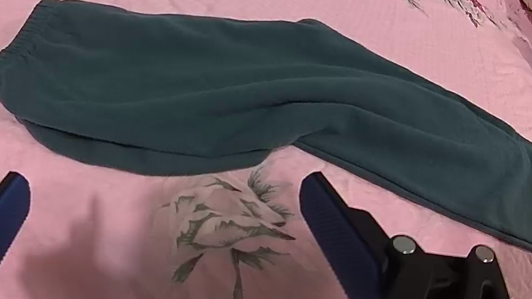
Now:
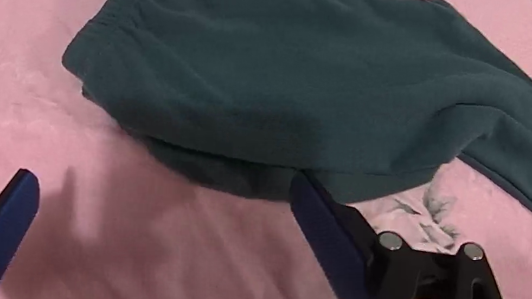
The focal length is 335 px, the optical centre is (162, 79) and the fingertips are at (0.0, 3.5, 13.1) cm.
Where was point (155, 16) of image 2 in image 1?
[42, 47]
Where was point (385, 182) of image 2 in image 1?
[201, 162]
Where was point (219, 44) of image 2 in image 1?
[85, 66]
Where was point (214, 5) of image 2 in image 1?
[82, 39]
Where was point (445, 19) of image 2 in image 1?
[308, 35]
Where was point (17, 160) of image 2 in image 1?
out of view
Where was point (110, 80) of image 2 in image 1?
[9, 88]
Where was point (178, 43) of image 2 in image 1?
[54, 64]
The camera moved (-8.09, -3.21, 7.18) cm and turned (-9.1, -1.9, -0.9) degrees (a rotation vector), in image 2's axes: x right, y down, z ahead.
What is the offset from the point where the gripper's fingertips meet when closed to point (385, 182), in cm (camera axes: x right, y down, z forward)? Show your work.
In image 1: (201, 162)
Lens distortion: too large to triangulate
Depth by eye ≈ 13.7 cm
Right of the camera ≈ 11.4 cm
Down from the camera ≈ 5.3 cm
From the fingertips = (right, down, depth) - fingertips = (11.4, 5.3, 13.7) - (0.0, 3.5, 13.1) = (11.4, 1.8, 0.6) cm
Would the fingertips close on that exact spot? no
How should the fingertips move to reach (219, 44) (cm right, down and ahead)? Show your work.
In image 1: (85, 66)
Lens distortion: small
Without the rotation = (85, 66) rotated by (9.1, 1.9, 0.9) degrees = (96, 11)
Disparity in x = 96 - 219 = -123 px
Pixels from centre = 96 - 162 = -66 px
Depth = (focal length · move right - pixels from centre · move ahead) / disparity = (335 · (-8.09) - (-66) · 7.18) / (-123) = (-2710.15 - (-473.88)) / (-123) = -2236.27 / (-123) = 18.2 cm
Right of the camera = (x - centre x) · depth / focal length = (219 - 162) · 18.2 / 335 = 3.1 cm
Down from the camera = (y - centre y) · depth / focal length = (44 - 79) · 18.2 / 335 = -1.9 cm
From the fingertips = (right, down, depth) - fingertips = (3.1, -1.9, 18.2) - (0.0, 3.5, 13.1) = (3.1, -5.4, 5.1) cm
Would the fingertips close on that exact spot? no
